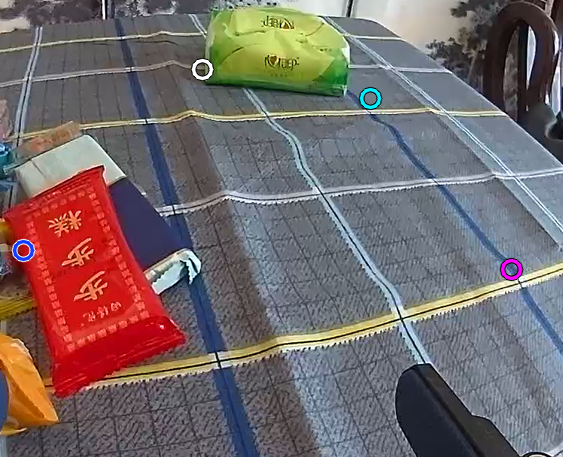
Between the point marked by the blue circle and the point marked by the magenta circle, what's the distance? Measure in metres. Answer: roughly 0.302 metres
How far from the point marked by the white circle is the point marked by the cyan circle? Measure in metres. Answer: ~0.174 metres
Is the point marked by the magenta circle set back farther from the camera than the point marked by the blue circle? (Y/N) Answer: Y
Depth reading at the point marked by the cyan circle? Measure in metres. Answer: The point marked by the cyan circle sits about 0.450 metres away.
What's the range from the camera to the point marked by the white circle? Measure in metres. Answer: The camera is 0.442 metres from the point marked by the white circle.
